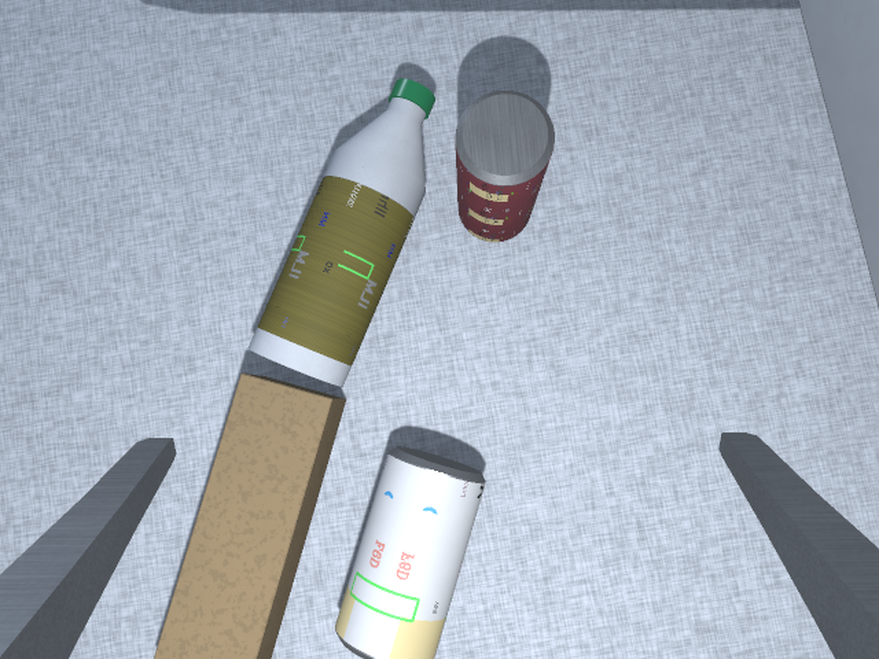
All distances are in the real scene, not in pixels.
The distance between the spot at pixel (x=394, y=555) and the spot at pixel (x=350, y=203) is 22 centimeters.
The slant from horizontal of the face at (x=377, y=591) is 23°.
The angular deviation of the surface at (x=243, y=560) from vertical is 90°.
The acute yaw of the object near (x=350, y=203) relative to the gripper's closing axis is 67°.
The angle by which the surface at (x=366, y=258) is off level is 38°.
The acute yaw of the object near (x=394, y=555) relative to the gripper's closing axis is 73°.
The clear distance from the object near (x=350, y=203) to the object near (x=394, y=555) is 5 centimeters.
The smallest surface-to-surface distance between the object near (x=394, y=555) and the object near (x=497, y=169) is 15 centimeters.
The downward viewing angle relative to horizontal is 83°.
